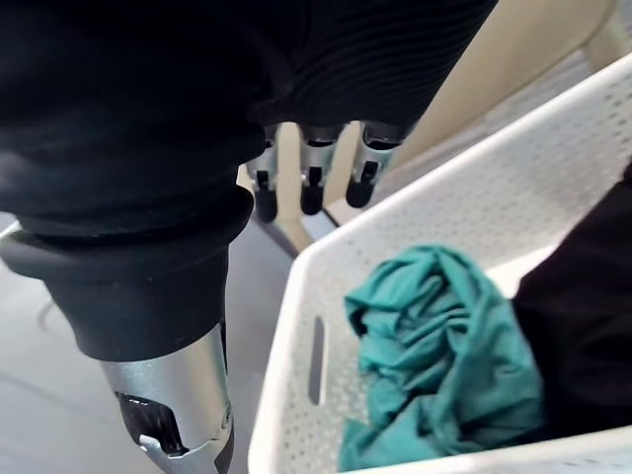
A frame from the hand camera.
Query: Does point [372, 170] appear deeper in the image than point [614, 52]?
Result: No
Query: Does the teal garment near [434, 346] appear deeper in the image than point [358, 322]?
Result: No
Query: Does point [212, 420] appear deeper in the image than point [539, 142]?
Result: No
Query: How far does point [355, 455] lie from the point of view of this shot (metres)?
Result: 0.249 m
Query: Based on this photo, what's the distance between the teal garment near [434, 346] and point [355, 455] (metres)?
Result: 0.112 m
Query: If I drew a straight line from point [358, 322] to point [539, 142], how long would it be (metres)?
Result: 0.220 m
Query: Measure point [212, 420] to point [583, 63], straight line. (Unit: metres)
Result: 0.352 m
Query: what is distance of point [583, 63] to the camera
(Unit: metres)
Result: 0.235 m
